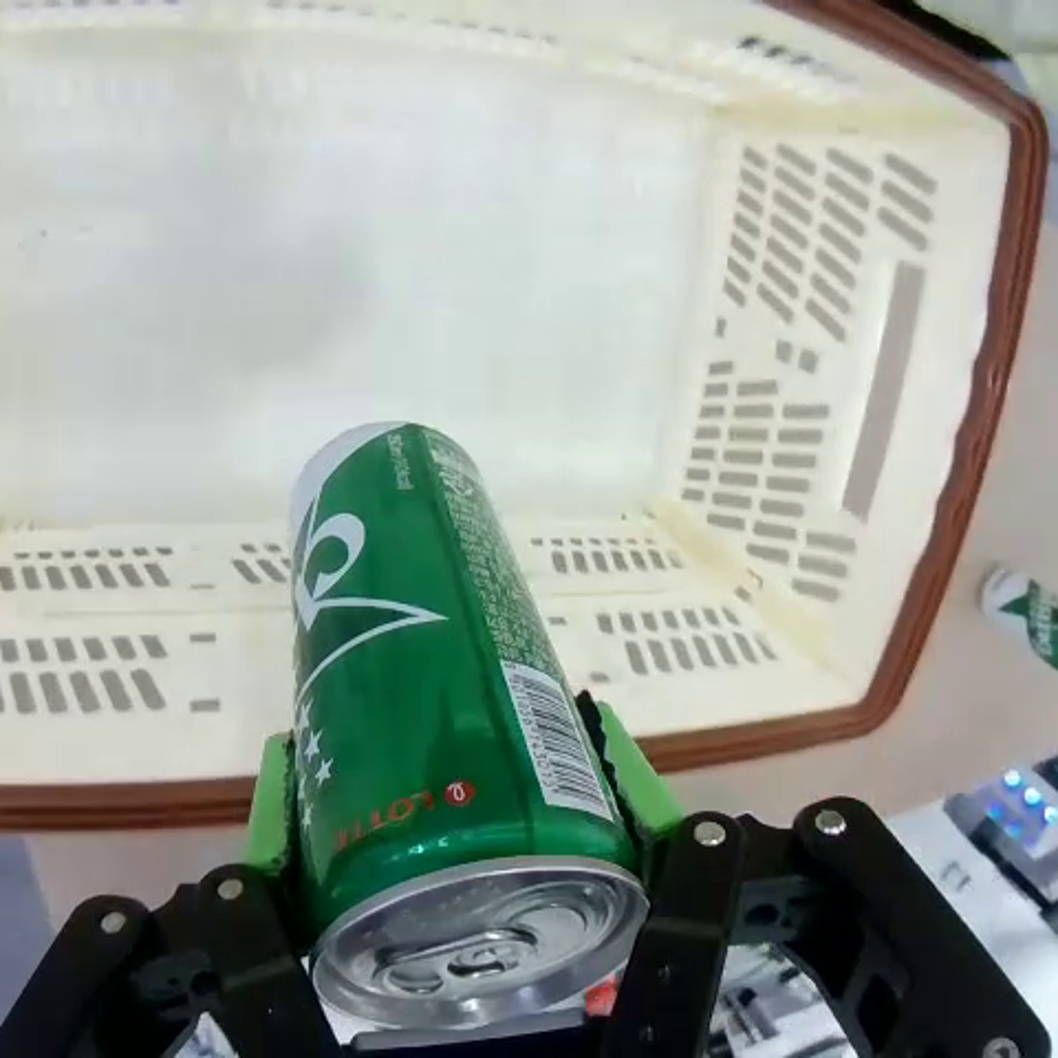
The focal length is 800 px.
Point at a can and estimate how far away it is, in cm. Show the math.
Position in the image: (437, 686)
Opposite edges: (295, 755), (569, 691)
Apparent size = sqrt((569 - 295)^2 + (755 - 691)^2) = 281 px
Actual size: about 5.1 cm
Distance from the camera = focal length * actual size / apparent size = 800 * 5.1 / 281 = 14.5 cm
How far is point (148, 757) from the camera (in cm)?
23.1
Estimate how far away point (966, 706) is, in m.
0.661
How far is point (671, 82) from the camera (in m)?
0.338
